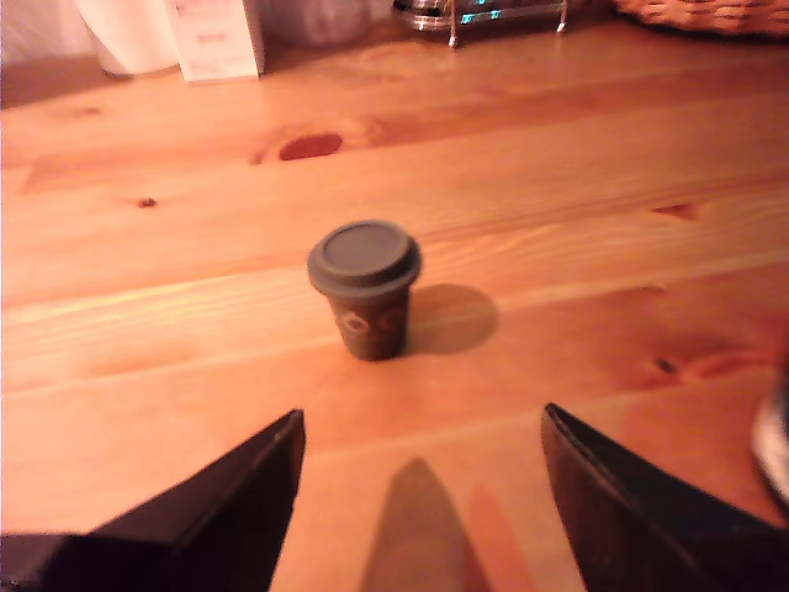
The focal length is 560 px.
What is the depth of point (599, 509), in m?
0.100
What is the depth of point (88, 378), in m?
0.197
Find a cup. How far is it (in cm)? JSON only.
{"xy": [365, 265], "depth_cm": 16.6}
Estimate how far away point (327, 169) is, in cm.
29.8
